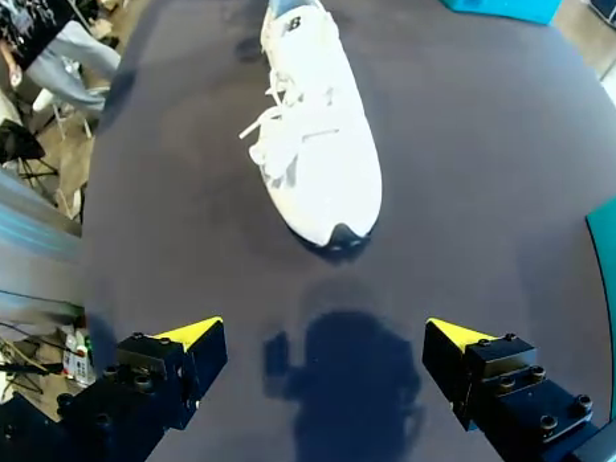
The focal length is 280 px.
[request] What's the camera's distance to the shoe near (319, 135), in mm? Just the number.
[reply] 199
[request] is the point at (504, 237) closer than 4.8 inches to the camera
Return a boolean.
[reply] false
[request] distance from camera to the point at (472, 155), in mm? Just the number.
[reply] 258
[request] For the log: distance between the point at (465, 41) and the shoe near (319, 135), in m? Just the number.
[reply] 0.341
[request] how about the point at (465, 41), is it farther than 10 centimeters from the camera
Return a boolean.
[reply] true
